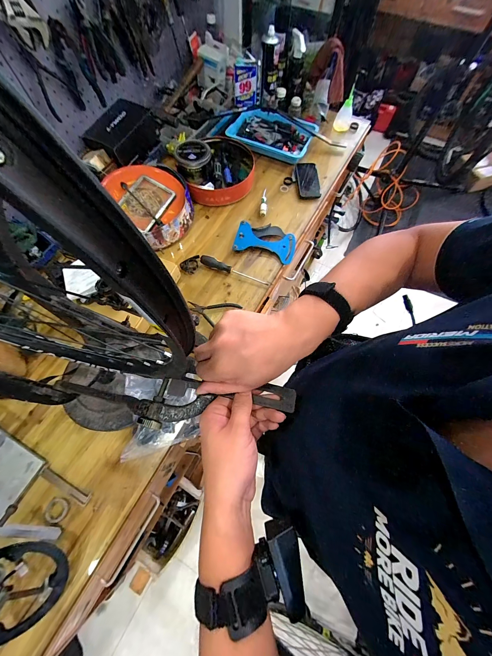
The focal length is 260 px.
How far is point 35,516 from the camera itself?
567mm

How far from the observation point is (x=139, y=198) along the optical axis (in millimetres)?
810

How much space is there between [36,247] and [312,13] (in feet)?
4.437

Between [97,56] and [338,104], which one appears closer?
[97,56]

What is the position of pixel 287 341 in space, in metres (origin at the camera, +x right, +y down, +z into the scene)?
(0.043, 0.014, 0.271)

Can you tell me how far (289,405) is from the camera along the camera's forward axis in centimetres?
30.1

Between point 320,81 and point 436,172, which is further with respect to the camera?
point 436,172

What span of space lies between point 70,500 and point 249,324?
626mm

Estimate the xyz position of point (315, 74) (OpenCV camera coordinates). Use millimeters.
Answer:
(293, -1072, 1084)

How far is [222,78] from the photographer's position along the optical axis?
40.93 inches

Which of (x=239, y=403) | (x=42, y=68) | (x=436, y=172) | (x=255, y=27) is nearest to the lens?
(x=239, y=403)

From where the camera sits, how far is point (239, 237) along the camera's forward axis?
2.707ft

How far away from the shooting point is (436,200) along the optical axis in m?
2.229

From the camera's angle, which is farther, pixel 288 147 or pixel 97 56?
pixel 288 147

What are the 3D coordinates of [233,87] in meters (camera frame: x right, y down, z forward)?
(-0.049, -0.957, 1.021)

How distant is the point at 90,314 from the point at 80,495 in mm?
449

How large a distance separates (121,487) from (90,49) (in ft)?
3.806

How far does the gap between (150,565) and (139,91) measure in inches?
68.36

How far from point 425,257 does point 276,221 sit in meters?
0.695

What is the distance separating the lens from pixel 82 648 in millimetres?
1027

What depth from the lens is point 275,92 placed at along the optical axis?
1.054 meters

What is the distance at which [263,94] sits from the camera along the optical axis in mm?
1034

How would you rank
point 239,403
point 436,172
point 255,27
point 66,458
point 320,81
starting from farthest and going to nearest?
point 436,172, point 320,81, point 255,27, point 66,458, point 239,403
